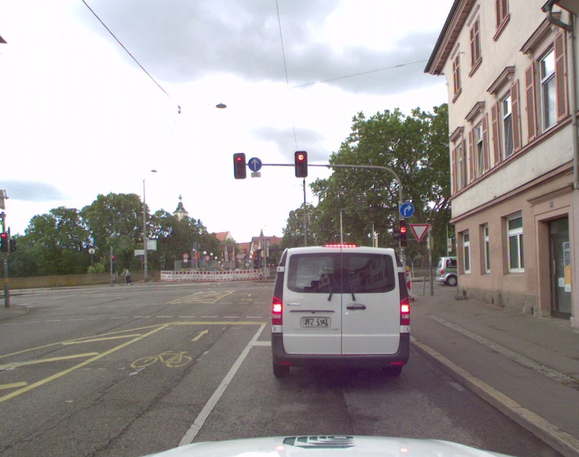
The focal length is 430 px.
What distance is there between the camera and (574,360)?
6.35 m

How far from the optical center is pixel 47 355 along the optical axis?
805cm

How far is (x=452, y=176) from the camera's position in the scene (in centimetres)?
1934

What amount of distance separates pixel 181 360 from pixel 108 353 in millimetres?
1579

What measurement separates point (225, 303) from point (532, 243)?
11.6 metres

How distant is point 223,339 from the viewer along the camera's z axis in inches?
364

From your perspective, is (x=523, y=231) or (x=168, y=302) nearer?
(x=523, y=231)

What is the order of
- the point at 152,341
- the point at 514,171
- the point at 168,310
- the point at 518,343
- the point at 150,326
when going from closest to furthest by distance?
the point at 518,343, the point at 152,341, the point at 150,326, the point at 514,171, the point at 168,310

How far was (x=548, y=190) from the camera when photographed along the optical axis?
404 inches

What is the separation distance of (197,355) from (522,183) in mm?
10002

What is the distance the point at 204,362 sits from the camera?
7.03 m

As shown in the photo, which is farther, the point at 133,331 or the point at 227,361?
the point at 133,331

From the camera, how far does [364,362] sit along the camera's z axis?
539 cm

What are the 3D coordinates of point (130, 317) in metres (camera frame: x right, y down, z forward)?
(-4.89, 2.76, 13.41)

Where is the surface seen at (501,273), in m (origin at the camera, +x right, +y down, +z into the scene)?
(6.93, 1.48, 13.67)

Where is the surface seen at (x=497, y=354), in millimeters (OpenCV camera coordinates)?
(3492, 2100, 6896)

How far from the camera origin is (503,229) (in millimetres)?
13690

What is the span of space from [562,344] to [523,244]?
16.1 feet

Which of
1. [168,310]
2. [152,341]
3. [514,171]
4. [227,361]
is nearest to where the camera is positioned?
[227,361]

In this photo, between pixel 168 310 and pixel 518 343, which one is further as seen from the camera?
pixel 168 310

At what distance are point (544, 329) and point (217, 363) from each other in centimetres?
720

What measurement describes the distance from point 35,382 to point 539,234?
37.5 ft

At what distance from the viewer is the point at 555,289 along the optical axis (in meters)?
10.7
